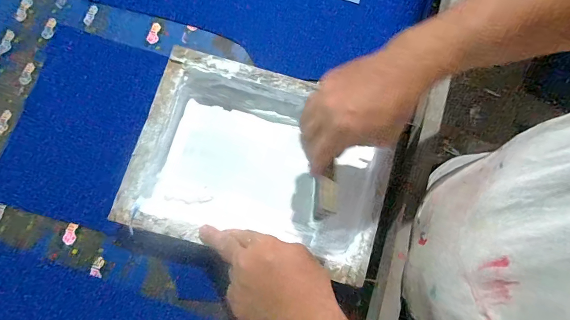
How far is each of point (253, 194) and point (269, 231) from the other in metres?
0.055

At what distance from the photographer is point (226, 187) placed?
484mm

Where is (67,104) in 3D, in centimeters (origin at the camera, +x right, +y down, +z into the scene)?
(-31.8, -8.1, 51.7)

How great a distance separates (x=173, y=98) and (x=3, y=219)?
0.917 ft

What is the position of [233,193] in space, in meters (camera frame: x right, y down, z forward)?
(-0.071, 0.046, 0.483)

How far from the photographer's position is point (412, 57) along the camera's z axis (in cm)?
33.3

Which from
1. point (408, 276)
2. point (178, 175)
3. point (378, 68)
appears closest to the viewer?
point (378, 68)

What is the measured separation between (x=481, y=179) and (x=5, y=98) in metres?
0.638

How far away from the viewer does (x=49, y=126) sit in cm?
50.8

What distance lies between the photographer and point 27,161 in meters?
0.491

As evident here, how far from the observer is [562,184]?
0.271 meters

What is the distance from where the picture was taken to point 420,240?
1.372 feet

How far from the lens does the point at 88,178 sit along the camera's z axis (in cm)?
49.5

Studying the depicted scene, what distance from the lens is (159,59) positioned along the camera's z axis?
0.531 metres

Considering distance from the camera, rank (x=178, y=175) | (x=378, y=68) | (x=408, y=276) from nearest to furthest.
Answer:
(x=378, y=68)
(x=408, y=276)
(x=178, y=175)

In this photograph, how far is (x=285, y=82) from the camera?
472 millimetres

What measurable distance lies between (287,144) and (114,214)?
0.240 metres

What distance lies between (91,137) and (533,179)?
538 millimetres

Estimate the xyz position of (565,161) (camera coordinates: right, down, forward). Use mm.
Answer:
(221, 1, 277)

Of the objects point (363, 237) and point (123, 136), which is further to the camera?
point (123, 136)

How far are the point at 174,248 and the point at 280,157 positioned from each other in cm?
19.2

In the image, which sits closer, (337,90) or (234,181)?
(337,90)

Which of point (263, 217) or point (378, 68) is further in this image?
point (263, 217)
